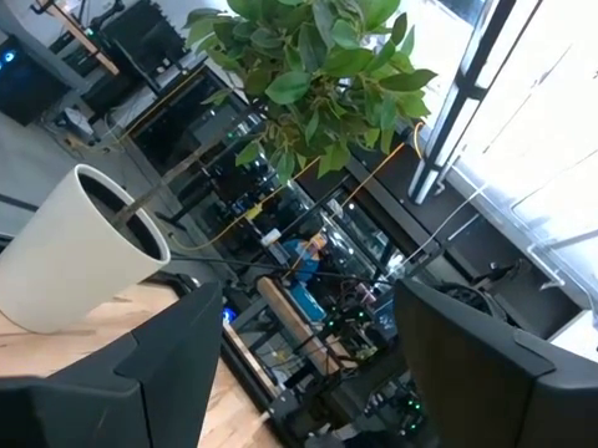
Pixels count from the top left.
Q: Which of the white plant pot near (72,254) and the spot at pixel (561,386) is at the greater distance from the camera?
A: The white plant pot near (72,254).
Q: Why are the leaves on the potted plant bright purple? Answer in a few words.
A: They're green, not purple.
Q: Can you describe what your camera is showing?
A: A tilted view of a leafy green plant in a white pot on a wooden surface, with two dark gripper fingers in the foreground and a cluttered workspace full of cables and equipment behind.
Q: how about the spot at pixel (208,215), is it farther than 11 metres from the camera
A: No.
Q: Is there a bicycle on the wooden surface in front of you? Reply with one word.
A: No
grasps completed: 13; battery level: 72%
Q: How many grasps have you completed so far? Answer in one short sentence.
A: I have completed 13 grasps.
Q: Let me check the distance from the white plant pot near (72,254) to the spot at pixel (369,237). In metres, please. A rough figure will do.
A: 4.5 metres.
